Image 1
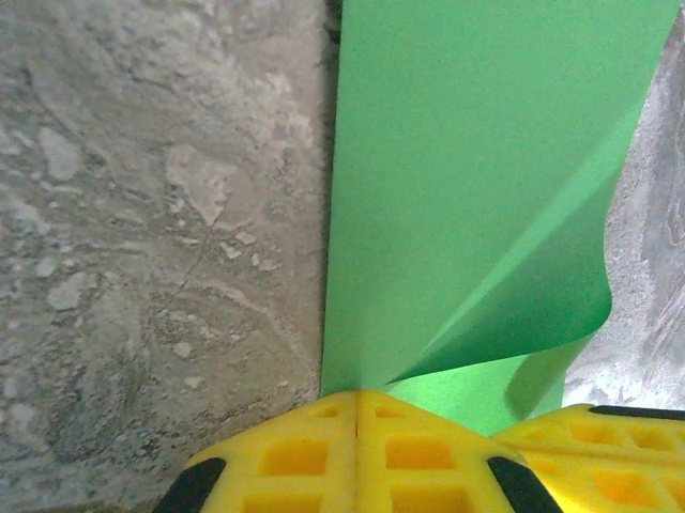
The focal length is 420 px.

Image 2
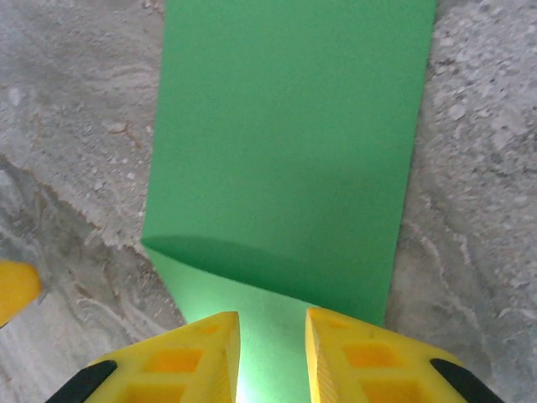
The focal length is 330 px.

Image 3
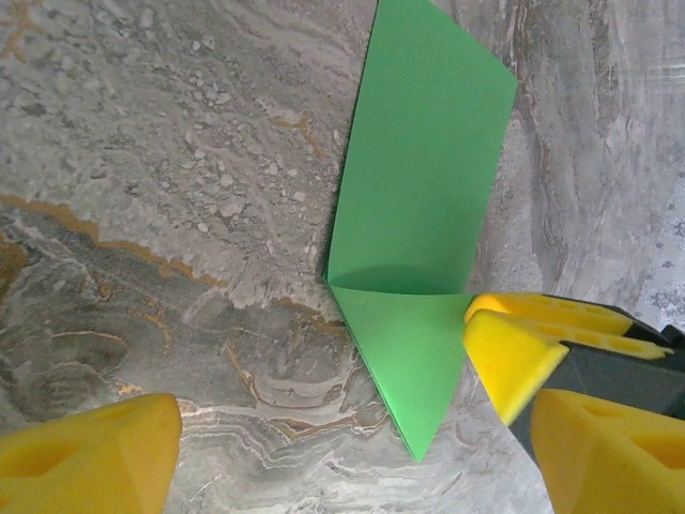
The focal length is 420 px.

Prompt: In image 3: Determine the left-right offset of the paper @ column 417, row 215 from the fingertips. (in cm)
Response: 2.6 cm right

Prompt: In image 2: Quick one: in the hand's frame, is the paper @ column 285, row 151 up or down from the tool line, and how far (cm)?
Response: 4.0 cm up

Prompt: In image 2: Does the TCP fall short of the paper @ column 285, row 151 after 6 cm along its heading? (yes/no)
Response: no

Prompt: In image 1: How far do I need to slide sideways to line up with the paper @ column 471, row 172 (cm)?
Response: 2.3 cm right

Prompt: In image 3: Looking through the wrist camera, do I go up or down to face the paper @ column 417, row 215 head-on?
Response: up

